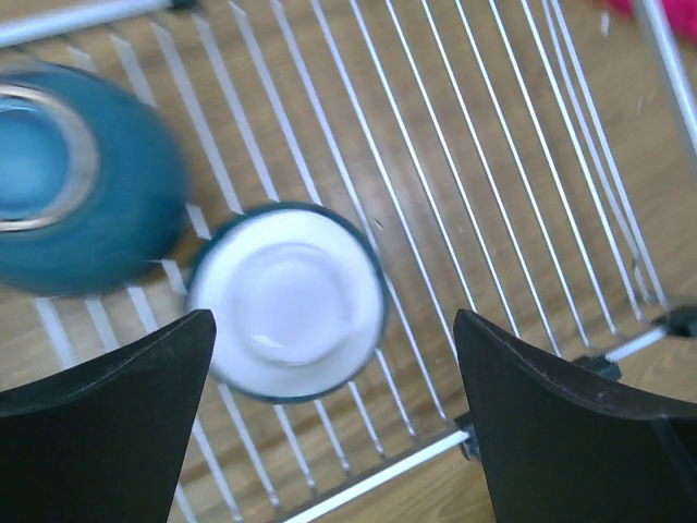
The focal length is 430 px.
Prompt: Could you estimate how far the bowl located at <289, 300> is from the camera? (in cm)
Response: 20.6 centimetres

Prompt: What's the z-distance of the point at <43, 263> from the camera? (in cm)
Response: 18.8 centimetres

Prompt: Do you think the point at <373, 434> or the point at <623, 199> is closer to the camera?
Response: the point at <373, 434>

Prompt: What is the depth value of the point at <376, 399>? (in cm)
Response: 31.7 centimetres

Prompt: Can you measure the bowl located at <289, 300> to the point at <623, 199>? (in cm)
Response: 31.6 centimetres

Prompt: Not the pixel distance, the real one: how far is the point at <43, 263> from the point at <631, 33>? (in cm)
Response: 46.8 centimetres

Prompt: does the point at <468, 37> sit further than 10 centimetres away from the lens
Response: yes

